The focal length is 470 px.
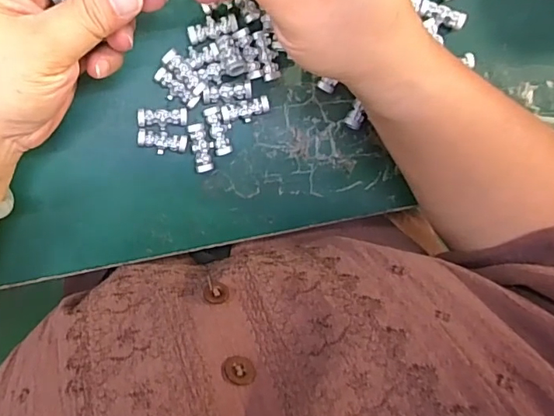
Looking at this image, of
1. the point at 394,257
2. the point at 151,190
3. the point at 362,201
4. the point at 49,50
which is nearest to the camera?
the point at 49,50

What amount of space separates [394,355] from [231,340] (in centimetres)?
6.8

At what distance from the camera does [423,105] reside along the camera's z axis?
246 mm

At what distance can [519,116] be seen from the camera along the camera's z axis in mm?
275

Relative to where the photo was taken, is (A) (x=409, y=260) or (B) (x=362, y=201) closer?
(A) (x=409, y=260)

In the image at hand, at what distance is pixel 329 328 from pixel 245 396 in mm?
46

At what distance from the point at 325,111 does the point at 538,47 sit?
14.6cm

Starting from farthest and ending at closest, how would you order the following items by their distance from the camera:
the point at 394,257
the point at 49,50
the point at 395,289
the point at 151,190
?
the point at 151,190 → the point at 394,257 → the point at 395,289 → the point at 49,50

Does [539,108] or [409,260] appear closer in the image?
[409,260]

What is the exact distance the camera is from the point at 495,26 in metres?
0.330

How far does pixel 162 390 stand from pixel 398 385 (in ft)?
0.306

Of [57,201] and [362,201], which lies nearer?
[57,201]

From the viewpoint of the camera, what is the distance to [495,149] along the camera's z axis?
266 millimetres

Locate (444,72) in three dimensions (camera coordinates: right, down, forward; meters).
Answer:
(0.077, -0.065, 0.244)

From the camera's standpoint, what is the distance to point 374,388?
0.195 metres

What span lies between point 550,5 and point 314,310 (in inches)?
10.35

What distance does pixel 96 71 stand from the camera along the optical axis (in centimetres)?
22.7

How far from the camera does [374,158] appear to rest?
32.5 cm

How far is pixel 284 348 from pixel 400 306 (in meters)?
0.055

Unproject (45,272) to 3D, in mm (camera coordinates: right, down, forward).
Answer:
(-146, 41, 278)

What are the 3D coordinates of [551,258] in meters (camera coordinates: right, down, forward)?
(0.140, 0.026, 0.277)

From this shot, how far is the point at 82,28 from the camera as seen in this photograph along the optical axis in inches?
7.82

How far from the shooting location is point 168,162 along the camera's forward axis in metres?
0.291
